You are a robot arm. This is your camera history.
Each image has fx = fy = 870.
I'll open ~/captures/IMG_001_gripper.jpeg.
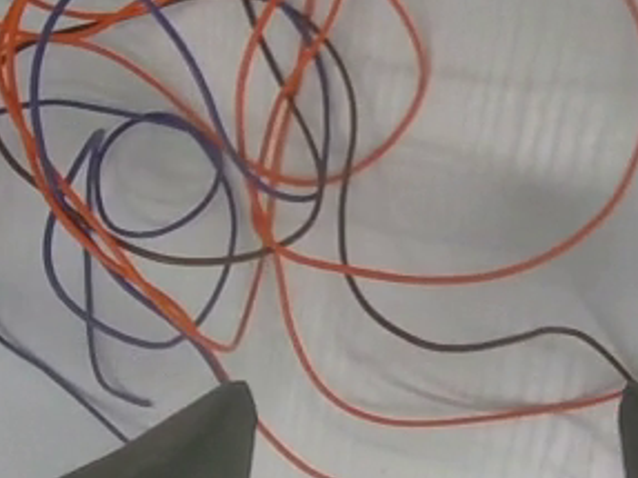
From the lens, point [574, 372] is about 247 mm away.
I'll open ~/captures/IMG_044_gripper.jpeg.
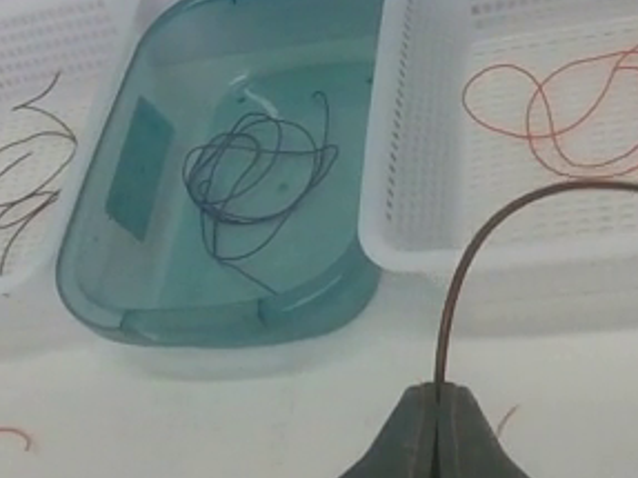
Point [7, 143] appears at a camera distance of 907 mm.
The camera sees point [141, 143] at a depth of 760 mm.
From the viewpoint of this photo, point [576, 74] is 697 mm away.
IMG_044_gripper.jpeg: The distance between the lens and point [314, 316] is 571 mm.
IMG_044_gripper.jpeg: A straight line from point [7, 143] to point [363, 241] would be 503 mm long.
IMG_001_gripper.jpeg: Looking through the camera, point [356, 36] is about 259 mm away.
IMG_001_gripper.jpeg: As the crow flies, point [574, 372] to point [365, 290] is 67 mm.
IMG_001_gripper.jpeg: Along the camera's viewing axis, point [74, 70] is 291 mm out.
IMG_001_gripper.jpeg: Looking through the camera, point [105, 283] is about 297 mm away.
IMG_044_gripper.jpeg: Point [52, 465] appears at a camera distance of 647 mm.
